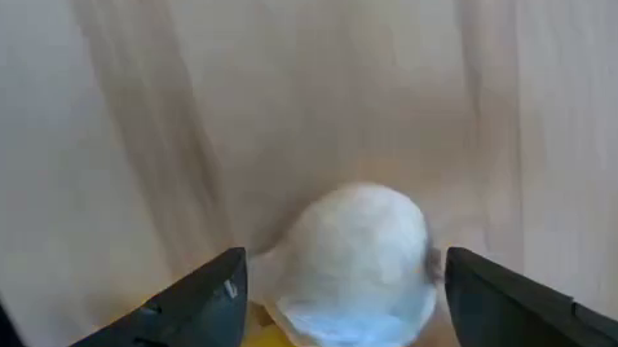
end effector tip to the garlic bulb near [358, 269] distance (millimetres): 8
